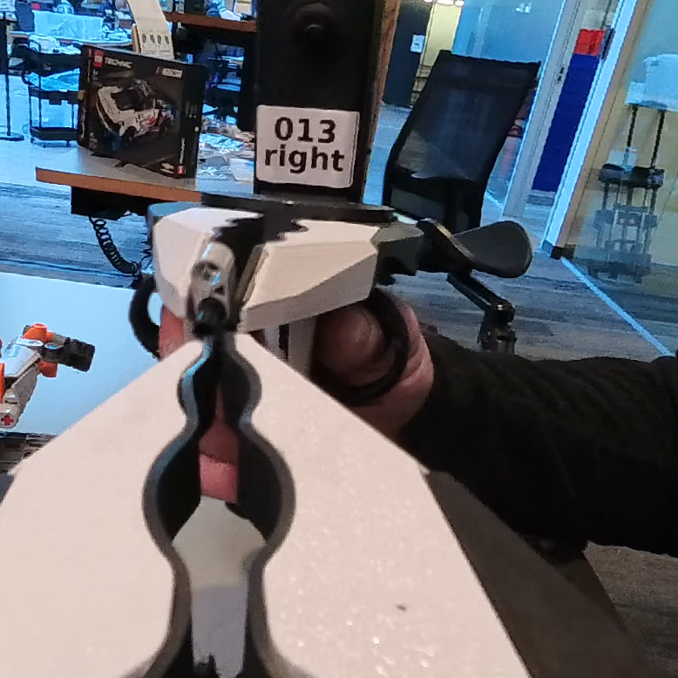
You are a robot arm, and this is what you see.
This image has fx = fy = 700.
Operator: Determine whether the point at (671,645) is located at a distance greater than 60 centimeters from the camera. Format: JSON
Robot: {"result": true}
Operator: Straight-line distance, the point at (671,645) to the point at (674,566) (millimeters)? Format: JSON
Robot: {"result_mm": 308}
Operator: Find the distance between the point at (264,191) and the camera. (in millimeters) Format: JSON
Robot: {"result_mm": 302}
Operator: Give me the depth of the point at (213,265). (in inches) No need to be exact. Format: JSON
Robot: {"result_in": 6}
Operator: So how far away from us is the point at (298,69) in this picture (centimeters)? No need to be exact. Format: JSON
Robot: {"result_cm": 27}
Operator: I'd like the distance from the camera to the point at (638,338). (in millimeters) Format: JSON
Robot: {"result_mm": 3439}
